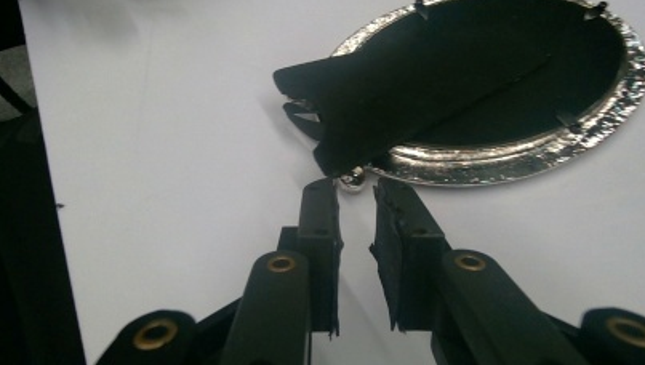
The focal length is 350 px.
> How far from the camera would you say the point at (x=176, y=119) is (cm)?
approximately 18.2 cm
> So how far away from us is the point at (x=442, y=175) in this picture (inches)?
approximately 5.9 in
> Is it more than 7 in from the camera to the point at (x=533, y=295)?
nope
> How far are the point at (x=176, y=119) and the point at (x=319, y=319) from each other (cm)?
approximately 14.5 cm
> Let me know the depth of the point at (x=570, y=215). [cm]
approximately 14.0 cm
